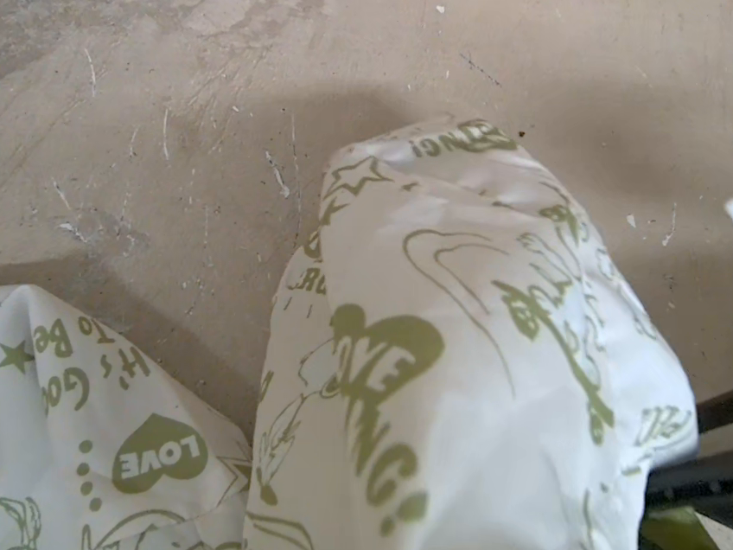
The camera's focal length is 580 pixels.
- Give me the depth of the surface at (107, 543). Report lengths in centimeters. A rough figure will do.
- About 19 centimeters
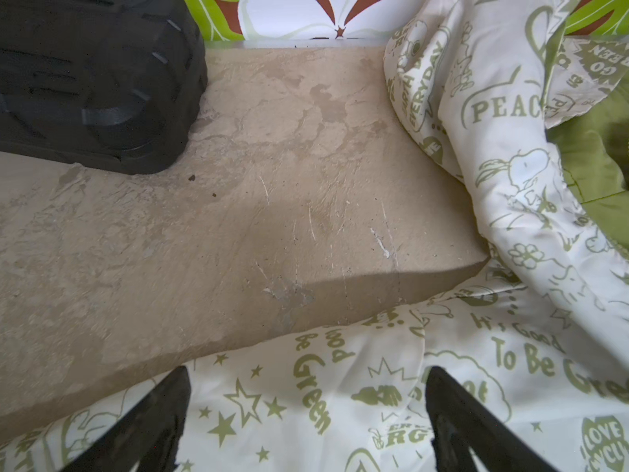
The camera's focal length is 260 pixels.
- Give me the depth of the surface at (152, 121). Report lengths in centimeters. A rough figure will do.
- About 18 centimeters
